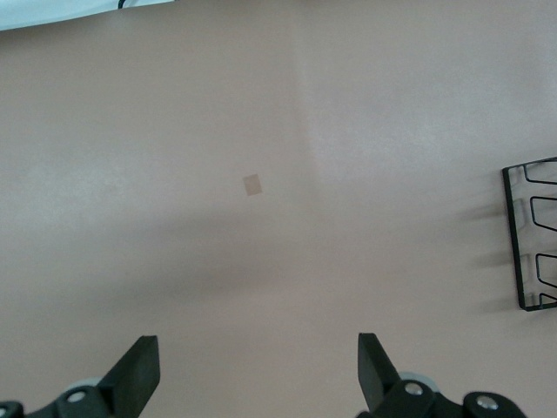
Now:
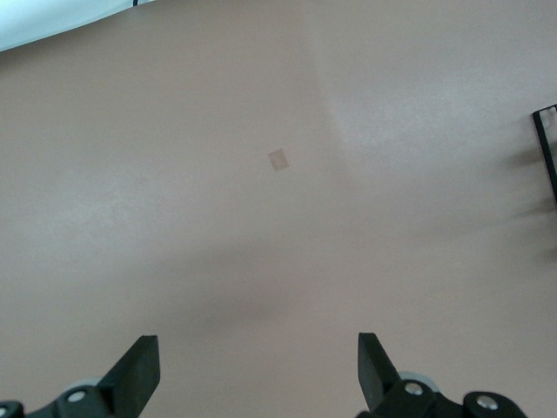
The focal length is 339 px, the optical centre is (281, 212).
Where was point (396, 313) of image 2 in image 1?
[351, 345]
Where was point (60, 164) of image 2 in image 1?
[28, 161]
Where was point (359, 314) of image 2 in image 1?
[315, 342]
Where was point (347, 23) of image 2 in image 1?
[336, 56]
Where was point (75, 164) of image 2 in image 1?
[43, 163]
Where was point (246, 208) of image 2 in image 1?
[216, 228]
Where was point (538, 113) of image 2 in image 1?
[507, 170]
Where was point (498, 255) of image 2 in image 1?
[453, 300]
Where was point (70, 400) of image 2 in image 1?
on the gripper
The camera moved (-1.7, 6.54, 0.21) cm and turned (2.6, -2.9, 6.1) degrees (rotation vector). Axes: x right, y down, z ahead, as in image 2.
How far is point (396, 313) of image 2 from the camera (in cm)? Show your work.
In image 1: (351, 345)
Lens distortion: small
Without the rotation = (351, 345) rotated by (-2.6, 2.9, -6.1) degrees = (386, 355)
Parallax in y = 355 - 313 = 42 px
Pixels from centre = 355 - 212 = 143 px
Depth = (focal length × move down - pixels from centre × move ahead) / parallax = (339 × 6.54 - 143 × 0.21) / 42 = (2217.06 - 30.03) / 42 = 2187.03 / 42 = 52.1 cm
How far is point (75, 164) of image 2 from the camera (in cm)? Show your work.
In image 1: (43, 163)
Lens distortion: small
Without the rotation = (43, 163) rotated by (-2.6, 2.9, -6.1) degrees = (66, 204)
Parallax in y = 204 - 164 = 40 px
Pixels from centre = 204 - 212 = -8 px
Depth = (focal length × move down - pixels from centre × move ahead) / parallax = (339 × 6.54 - (-8) × 0.21) / 40 = (2217.06 - (-1.68)) / 40 = 2218.74 / 40 = 55.5 cm
